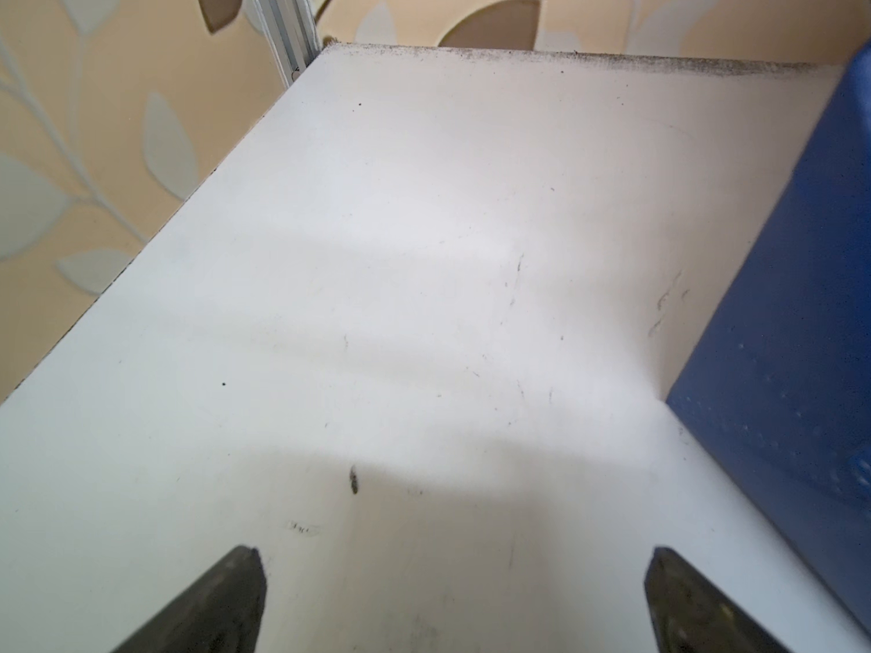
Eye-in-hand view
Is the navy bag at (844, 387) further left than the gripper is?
No.
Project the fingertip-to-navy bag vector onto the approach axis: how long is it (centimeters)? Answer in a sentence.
The axial distance from the jaws to the navy bag is 1 centimetre.
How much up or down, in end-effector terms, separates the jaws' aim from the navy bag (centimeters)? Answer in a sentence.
Aligning the fingers with the navy bag, as seen in the wrist camera, takes a vertical move of 4 centimetres up.
